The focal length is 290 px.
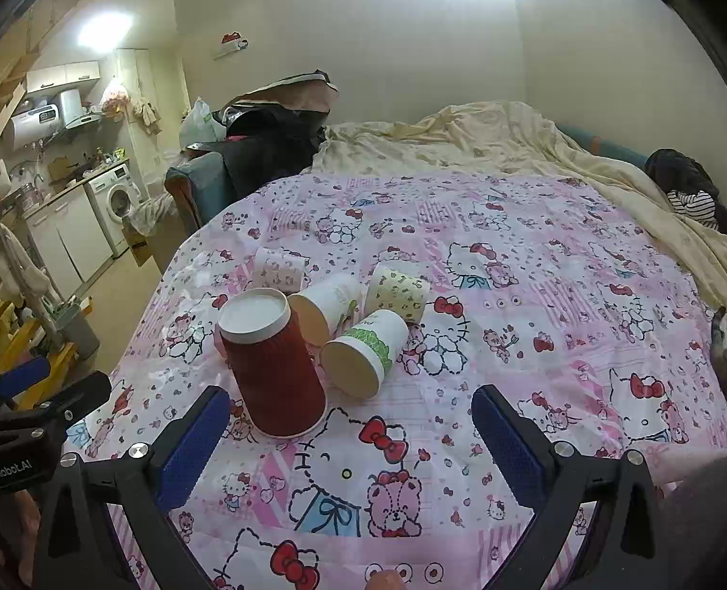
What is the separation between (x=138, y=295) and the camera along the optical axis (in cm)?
141.1

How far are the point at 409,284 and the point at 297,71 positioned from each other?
1.585 metres

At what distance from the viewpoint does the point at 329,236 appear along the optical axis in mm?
580

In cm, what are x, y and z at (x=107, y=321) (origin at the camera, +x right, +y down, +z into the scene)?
(-151.3, 14.2, 124.9)

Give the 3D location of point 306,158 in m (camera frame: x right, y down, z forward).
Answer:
(-0.241, -0.594, 1.165)

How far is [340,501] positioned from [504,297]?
0.332 m

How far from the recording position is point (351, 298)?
0.363m

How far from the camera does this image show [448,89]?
4.293 feet

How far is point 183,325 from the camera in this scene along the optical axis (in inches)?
14.75

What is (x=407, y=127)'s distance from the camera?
4.366 feet

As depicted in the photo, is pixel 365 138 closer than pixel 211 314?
No

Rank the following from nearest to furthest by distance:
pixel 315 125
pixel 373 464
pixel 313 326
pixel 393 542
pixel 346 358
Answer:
pixel 393 542 → pixel 373 464 → pixel 346 358 → pixel 313 326 → pixel 315 125

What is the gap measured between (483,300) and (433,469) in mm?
249

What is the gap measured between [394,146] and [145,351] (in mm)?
1249

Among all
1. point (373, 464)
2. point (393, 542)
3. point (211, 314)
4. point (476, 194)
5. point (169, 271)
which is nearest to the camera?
point (393, 542)

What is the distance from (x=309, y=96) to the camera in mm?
1026

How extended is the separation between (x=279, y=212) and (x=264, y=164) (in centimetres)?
43.7

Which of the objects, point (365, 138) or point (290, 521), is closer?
point (290, 521)

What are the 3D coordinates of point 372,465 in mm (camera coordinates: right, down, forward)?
(9, 143, 219)

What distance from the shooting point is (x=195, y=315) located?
0.390 m

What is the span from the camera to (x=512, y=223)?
0.551 metres

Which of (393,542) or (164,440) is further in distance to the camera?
(393,542)

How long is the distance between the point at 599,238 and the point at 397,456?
63.1 centimetres
